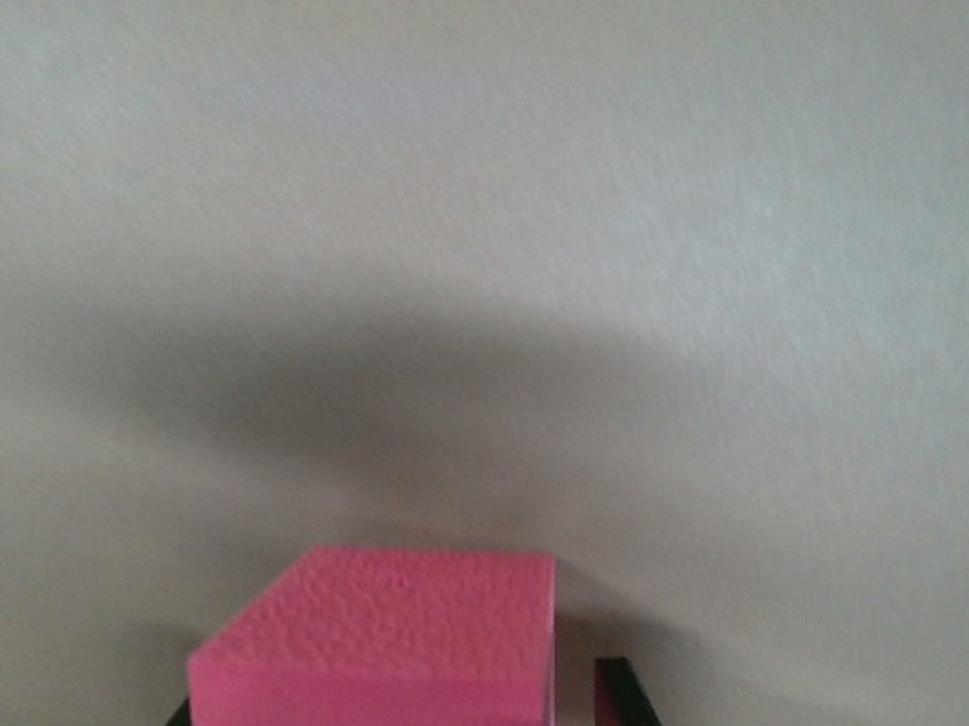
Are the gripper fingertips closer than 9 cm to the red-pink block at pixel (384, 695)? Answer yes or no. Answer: yes
